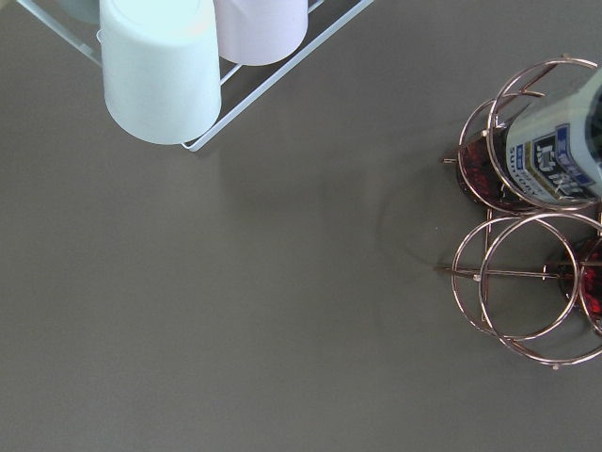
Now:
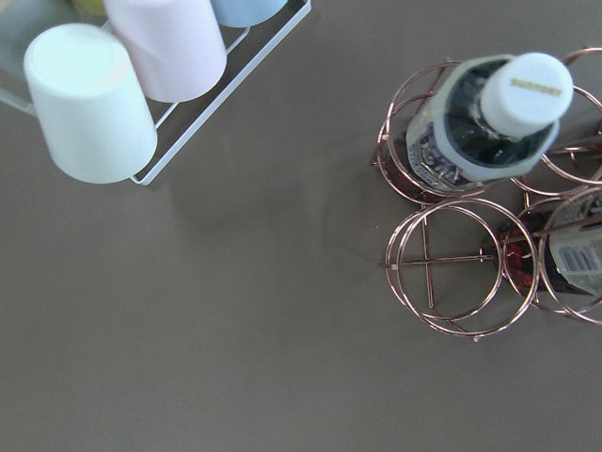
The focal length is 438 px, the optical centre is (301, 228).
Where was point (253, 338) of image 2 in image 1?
[288, 328]
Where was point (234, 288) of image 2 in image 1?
[275, 273]
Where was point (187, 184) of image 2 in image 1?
[238, 156]
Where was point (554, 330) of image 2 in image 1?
out of view
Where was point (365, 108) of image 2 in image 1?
[441, 98]
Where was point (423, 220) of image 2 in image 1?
[488, 228]
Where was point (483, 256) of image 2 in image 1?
[546, 274]
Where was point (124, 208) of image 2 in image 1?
[168, 173]
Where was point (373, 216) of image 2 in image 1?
[434, 216]
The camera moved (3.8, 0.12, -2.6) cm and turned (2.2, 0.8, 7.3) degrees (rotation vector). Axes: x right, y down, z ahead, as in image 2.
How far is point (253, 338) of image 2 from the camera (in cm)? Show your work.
Same point in image 1: (288, 328)
Lens distortion: small
Corrected for the turn = (288, 328) rotated by (-2.2, -0.8, -7.3) degrees = (296, 347)
Disparity in x = 296 - 253 = 43 px
Pixels from centre = 296 - 301 = -5 px
Depth = (focal length * move right - pixels from centre * move ahead) / disparity = (438 * 3.8 - (-5) * (-2.6)) / 43 = (1664.4 - 13) / 43 = 1651.4 / 43 = 38.4 cm
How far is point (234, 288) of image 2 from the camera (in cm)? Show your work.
Same point in image 1: (275, 273)
Lens distortion: small
Corrected for the turn = (275, 273) rotated by (-2.2, -0.8, -7.3) degrees = (276, 293)
Disparity in x = 276 - 234 = 42 px
Pixels from centre = 276 - 301 = -25 px
Depth = (focal length * move right - pixels from centre * move ahead) / disparity = (438 * 3.8 - (-25) * (-2.6)) / 42 = (1664.4 - 65) / 42 = 1599.4 / 42 = 38.1 cm
